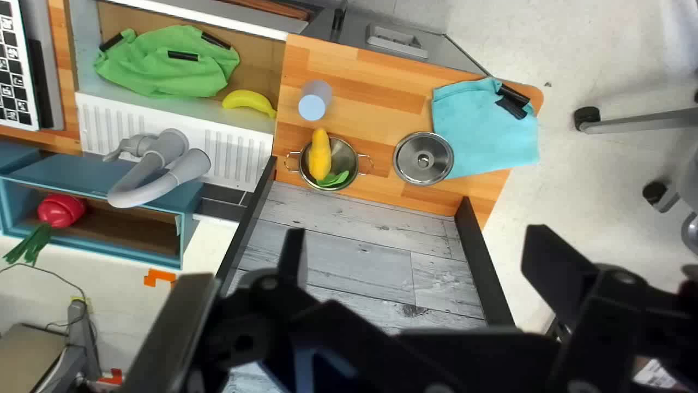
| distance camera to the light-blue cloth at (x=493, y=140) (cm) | 62.5 |
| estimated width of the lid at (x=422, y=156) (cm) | 9.6 |
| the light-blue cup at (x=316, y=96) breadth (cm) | 4.1 |
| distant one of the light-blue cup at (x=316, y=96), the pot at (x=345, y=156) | pot |
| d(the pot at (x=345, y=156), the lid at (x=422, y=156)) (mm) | 126 |
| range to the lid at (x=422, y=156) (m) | 0.652 |
